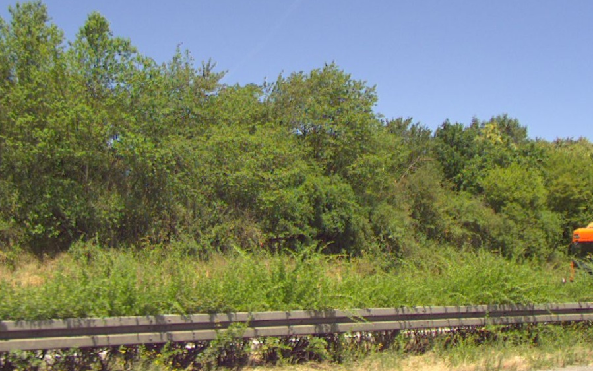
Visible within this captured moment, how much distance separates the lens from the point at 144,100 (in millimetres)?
32328

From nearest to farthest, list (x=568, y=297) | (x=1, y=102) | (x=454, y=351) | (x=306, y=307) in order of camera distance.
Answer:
(x=306, y=307) < (x=454, y=351) < (x=568, y=297) < (x=1, y=102)

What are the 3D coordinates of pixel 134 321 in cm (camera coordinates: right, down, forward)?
(-179, 143, 690)

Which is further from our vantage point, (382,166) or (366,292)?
(382,166)

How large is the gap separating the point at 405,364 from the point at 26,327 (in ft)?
15.5

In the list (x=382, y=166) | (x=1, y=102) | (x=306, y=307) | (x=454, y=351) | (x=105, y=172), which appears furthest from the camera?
(x=382, y=166)

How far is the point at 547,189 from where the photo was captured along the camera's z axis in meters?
52.3

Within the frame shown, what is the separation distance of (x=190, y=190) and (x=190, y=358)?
26931mm

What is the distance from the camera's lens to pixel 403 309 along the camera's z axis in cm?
935

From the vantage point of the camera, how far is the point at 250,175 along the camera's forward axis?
122 ft

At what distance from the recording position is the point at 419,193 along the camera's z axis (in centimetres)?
4582

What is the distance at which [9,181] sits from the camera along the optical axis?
28821mm

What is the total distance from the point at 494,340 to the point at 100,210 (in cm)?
2328

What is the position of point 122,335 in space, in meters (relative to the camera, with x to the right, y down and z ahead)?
(-1.89, 1.55, 6.77)

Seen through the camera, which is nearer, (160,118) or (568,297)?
(568,297)

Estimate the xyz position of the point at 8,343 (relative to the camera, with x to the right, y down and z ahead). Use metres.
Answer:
(-2.85, 1.49, 6.04)

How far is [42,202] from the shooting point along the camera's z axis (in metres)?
28.2

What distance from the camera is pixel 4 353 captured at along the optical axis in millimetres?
6436

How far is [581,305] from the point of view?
1191cm

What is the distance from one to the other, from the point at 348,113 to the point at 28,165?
65.9ft

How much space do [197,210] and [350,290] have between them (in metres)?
27.0

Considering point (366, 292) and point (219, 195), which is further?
point (219, 195)

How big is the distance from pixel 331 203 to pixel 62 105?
16.4 meters
